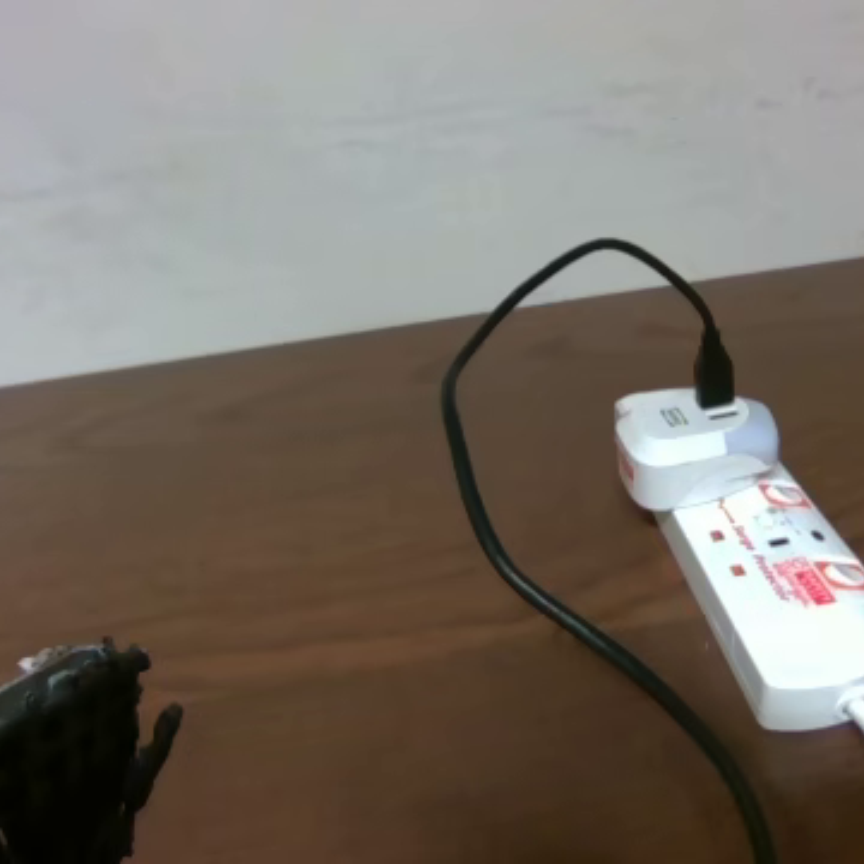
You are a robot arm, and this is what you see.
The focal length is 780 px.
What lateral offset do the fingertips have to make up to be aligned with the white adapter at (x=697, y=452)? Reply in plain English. 8.1 centimetres right or so.
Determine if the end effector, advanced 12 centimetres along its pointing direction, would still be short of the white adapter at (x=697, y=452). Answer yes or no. yes
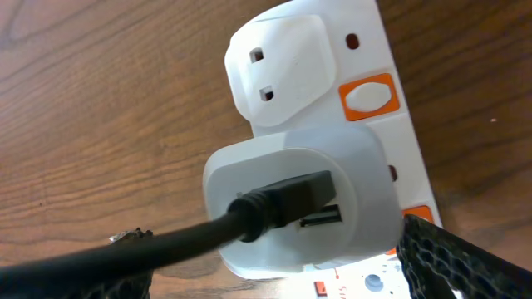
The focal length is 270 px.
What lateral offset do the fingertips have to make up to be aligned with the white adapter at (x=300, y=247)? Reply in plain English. 1.2 centimetres right or so.
